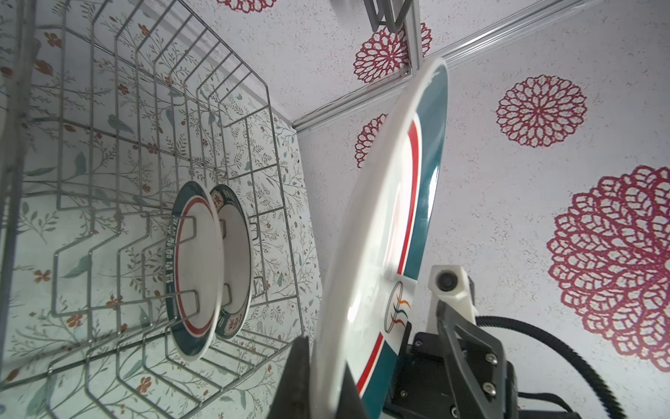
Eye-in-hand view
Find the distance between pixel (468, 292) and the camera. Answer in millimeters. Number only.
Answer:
266
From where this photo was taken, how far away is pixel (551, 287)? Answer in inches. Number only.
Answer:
23.5
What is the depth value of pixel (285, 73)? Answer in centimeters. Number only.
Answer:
66.5
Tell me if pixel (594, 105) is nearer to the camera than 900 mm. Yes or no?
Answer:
Yes
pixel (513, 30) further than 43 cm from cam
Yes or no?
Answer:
Yes
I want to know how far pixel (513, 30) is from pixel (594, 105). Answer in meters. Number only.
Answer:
0.247
